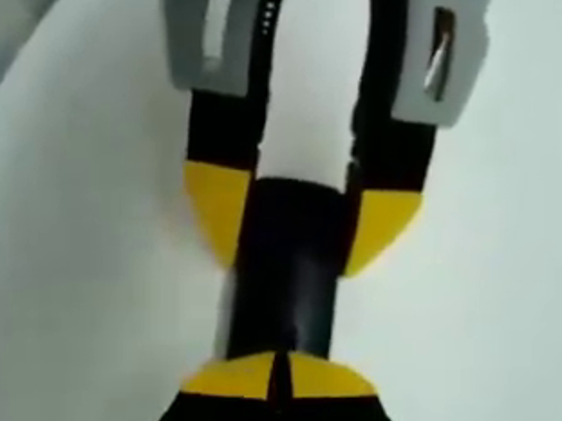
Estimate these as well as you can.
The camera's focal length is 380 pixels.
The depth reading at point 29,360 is 13.0 centimeters.
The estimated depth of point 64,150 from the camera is 15.7 centimeters.
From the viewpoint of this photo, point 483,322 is 15.7 centimeters away.
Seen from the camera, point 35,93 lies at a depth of 16.4 centimeters.
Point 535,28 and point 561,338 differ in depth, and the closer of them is point 561,338.
